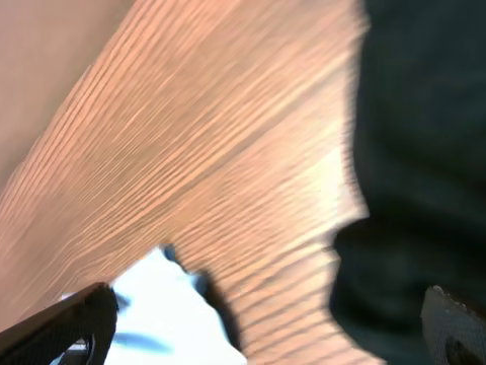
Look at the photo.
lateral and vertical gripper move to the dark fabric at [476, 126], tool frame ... 99 millimeters right / 30 millimeters up
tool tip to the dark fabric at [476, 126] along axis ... 82 millimeters
